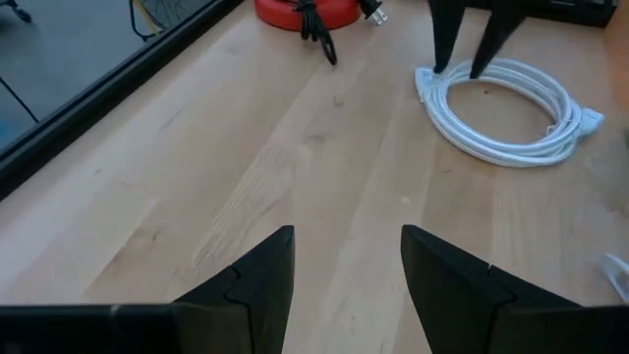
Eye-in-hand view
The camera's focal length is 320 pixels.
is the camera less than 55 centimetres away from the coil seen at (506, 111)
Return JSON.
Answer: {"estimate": true}
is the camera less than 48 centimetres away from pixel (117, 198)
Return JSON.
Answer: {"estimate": true}
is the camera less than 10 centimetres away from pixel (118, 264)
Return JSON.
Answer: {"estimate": false}
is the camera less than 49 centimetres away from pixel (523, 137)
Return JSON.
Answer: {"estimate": true}
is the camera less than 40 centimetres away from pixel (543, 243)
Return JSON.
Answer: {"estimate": true}
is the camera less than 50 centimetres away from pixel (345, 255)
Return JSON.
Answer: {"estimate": true}
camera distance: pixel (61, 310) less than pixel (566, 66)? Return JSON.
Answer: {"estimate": true}
